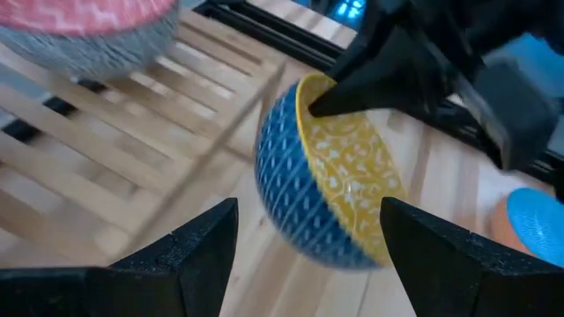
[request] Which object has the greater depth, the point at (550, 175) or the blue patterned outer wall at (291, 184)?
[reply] I'd go with the point at (550, 175).
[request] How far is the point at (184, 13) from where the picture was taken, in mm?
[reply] I'd estimate 280 millimeters.
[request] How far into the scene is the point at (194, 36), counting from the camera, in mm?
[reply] The camera is 264 millimeters from the point at (194, 36).
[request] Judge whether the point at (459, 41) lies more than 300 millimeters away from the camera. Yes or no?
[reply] no
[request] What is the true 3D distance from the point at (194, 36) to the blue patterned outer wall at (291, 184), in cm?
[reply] 19.5 centimeters
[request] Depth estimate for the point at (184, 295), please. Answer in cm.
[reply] Estimated at 6.1 centimeters.
